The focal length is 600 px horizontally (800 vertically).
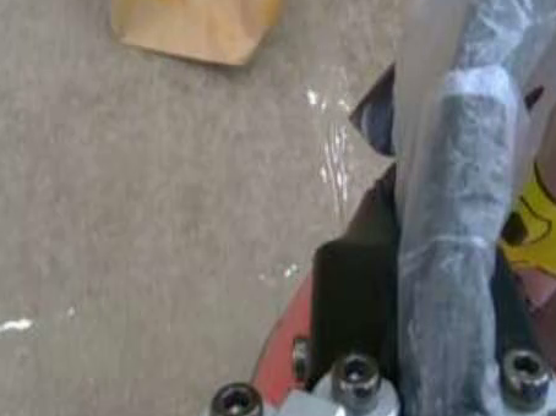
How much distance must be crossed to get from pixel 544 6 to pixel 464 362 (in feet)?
0.169

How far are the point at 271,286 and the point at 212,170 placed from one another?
0.295 feet

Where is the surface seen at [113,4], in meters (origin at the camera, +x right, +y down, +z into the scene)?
(-0.136, -0.128, 0.524)

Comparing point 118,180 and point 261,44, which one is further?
point 261,44

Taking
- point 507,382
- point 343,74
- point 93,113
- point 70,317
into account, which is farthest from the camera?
point 343,74

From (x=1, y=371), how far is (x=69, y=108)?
0.544 feet

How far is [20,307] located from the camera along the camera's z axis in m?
0.449

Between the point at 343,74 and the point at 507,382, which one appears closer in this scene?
the point at 507,382

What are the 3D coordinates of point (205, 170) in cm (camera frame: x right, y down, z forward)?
(-5.9, -2.3, 50.9)

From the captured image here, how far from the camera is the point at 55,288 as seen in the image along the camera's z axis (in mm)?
457

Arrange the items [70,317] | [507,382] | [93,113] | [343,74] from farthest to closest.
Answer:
[343,74] → [93,113] → [70,317] → [507,382]

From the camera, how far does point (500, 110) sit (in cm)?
9.9

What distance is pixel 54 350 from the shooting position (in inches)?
17.40

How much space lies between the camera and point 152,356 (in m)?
0.451

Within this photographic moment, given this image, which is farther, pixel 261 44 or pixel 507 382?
pixel 261 44

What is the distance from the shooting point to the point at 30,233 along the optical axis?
1.538 feet

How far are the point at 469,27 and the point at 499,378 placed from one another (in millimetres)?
46

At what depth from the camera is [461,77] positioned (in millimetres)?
101

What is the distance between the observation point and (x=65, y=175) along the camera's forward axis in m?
0.488

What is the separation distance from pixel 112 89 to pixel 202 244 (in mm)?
129

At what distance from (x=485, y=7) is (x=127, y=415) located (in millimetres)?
385

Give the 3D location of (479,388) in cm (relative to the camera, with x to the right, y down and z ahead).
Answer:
(3.2, 2.1, 9.1)

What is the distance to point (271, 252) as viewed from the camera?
19.46 inches
